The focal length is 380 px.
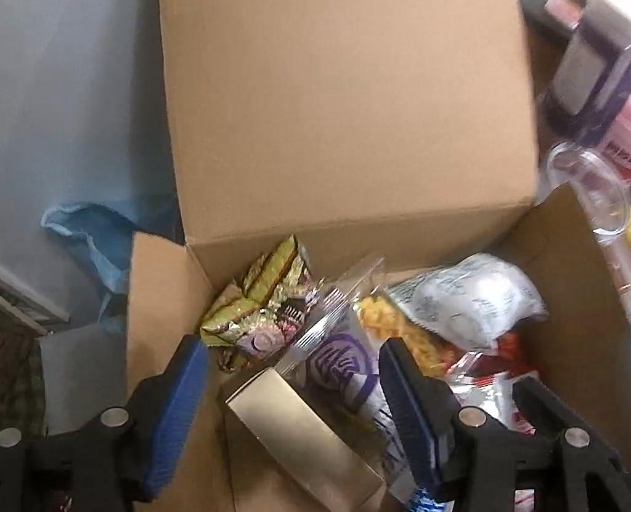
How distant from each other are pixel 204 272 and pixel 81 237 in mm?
253

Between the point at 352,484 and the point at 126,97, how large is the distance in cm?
35.7

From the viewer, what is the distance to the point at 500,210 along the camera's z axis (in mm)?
228

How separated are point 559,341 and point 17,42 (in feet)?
1.591

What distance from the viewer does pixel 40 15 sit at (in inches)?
7.78

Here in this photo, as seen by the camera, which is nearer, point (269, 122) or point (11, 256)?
point (269, 122)

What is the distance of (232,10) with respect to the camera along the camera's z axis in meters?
0.171

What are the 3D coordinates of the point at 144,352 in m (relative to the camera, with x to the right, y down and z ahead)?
(-0.077, 0.045, 0.155)

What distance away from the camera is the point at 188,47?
0.570 feet

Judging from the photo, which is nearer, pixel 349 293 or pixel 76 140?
pixel 349 293

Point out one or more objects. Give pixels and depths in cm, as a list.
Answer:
- gold carton (310, 444): 19.5 cm
- green pack (260, 303): 22.0 cm
- box (341, 75): 18.9 cm

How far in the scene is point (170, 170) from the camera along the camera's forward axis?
0.393 meters

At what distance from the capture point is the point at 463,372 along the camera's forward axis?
0.752ft

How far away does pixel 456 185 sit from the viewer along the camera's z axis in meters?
0.216

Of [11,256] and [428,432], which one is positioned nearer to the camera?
[428,432]

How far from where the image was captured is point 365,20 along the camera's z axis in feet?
0.591

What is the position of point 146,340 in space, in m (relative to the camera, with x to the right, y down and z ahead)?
(-0.077, 0.039, 0.159)

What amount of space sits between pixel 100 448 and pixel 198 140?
0.544 feet
